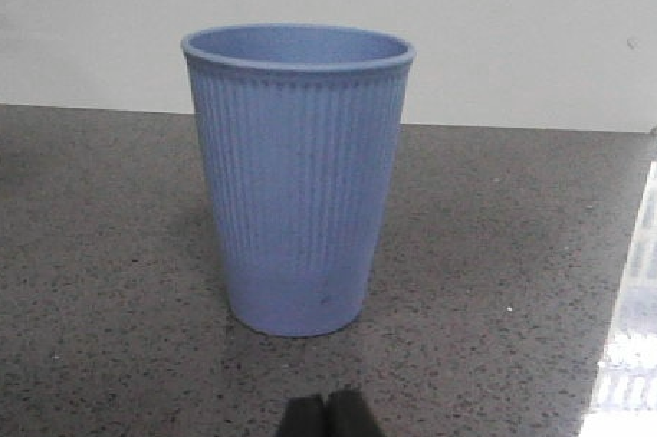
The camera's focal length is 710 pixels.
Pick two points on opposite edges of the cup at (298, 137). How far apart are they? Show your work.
Actual span ≈ 12.2 cm
Edge pixels: (298, 25), (298, 337)
Span in pixels = 337 − 25 = 312 px
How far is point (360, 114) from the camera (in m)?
0.228
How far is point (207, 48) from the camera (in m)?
0.255
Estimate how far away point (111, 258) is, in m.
0.331
